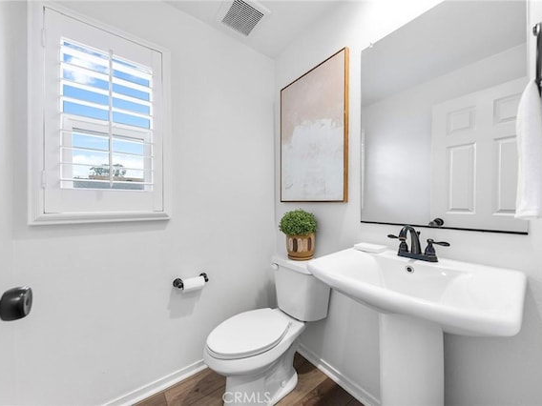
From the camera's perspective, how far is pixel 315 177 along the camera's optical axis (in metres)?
1.48

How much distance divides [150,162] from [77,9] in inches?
30.9

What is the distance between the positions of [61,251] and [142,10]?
4.50 ft

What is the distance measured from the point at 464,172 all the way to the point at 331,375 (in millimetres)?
1351

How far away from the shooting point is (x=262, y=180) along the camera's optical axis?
181cm

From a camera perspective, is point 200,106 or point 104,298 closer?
point 104,298

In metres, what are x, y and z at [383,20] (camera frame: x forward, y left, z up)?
(1.14, -0.57, 0.93)

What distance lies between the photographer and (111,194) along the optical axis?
1201 mm

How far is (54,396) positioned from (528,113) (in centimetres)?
206

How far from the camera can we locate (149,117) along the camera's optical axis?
1.30 m

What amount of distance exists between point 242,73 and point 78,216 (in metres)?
1.38

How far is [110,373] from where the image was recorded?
1.22 m

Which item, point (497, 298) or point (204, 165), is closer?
point (497, 298)

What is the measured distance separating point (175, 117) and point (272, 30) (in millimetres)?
918

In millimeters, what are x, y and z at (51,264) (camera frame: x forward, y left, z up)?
(1085, 1018, -285)

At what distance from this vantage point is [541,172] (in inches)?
20.0

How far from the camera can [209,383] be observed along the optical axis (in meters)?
1.38

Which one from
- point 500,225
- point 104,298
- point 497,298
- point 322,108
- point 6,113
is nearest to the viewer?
point 497,298

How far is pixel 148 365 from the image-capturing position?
1319 mm

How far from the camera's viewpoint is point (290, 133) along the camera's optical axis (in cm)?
167

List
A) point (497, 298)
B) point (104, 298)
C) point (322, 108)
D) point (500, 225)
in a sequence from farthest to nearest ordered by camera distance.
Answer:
point (322, 108), point (104, 298), point (500, 225), point (497, 298)

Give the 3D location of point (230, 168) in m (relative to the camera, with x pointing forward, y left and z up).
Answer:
(1.63, 0.29, 0.25)
